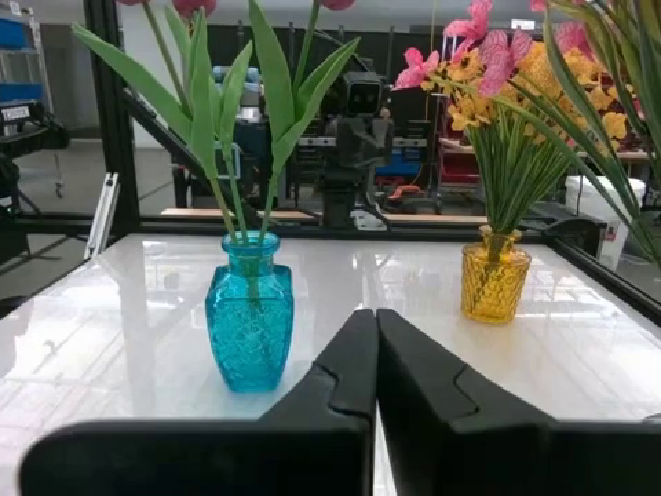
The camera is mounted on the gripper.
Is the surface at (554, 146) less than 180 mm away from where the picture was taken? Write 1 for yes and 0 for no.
0
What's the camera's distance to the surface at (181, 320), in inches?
~18.9 in
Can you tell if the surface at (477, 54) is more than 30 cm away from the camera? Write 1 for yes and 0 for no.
1
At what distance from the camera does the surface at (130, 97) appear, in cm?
~68.5 cm
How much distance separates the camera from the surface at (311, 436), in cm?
~3.4 cm
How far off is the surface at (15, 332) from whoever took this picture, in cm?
~44.4 cm
